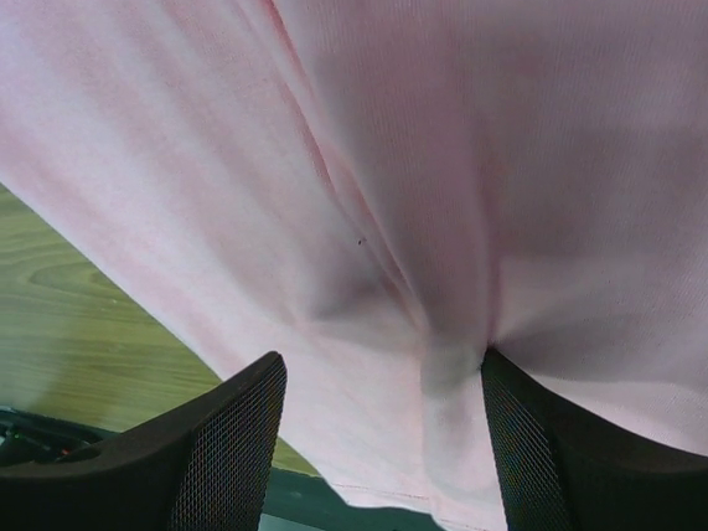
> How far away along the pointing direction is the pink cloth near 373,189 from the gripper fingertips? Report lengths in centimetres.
Roughly 0.7 cm.
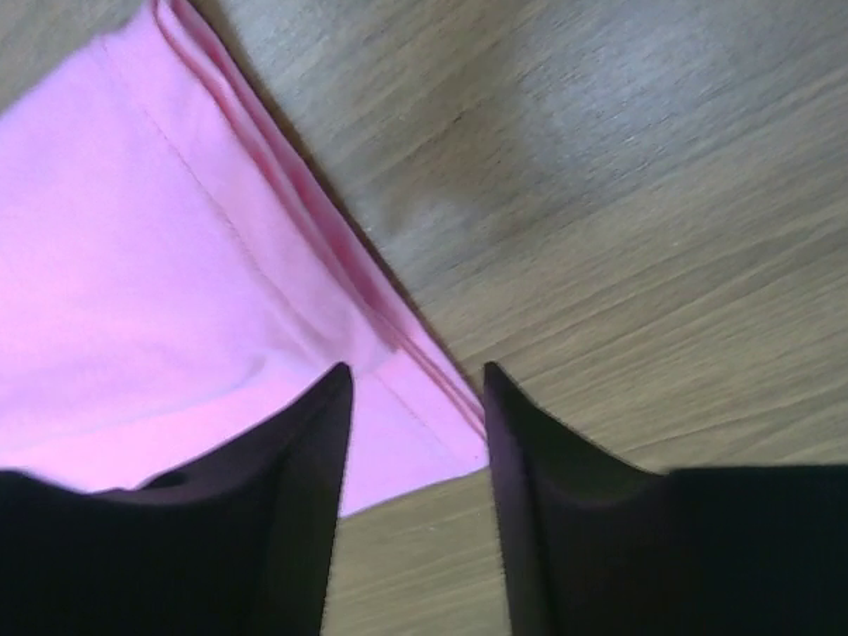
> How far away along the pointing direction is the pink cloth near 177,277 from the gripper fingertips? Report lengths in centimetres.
Roughly 4.6 cm.
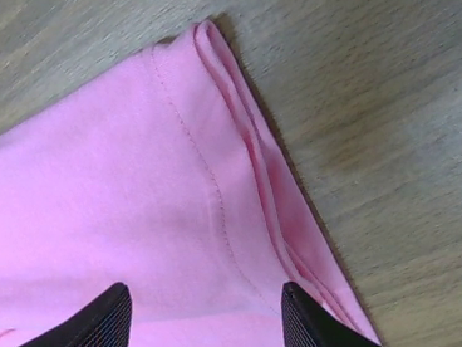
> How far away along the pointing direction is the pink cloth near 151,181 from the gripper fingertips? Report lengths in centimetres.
Roughly 6.3 cm.
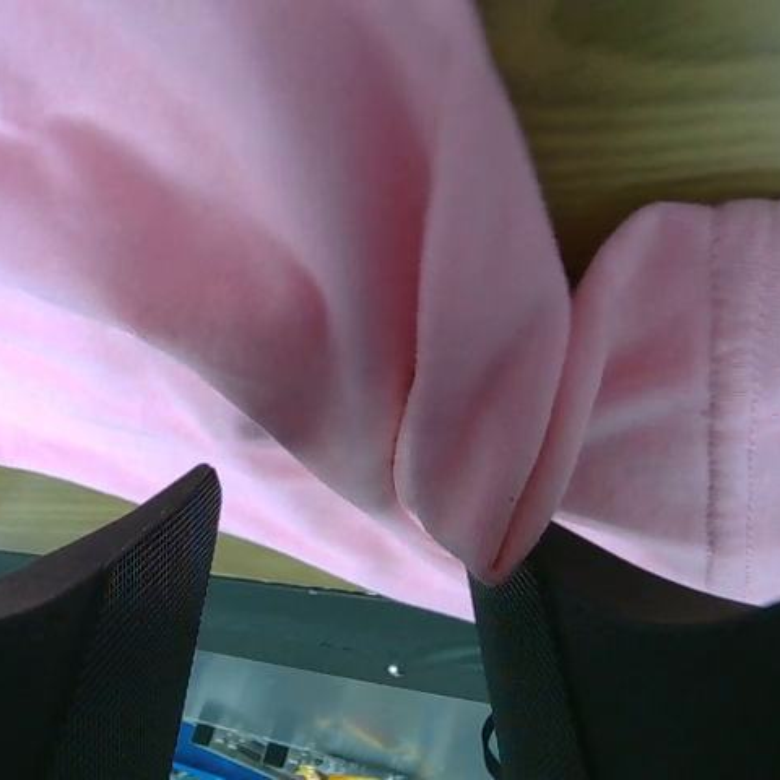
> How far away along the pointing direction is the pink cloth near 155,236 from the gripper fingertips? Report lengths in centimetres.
Roughly 1.2 cm.
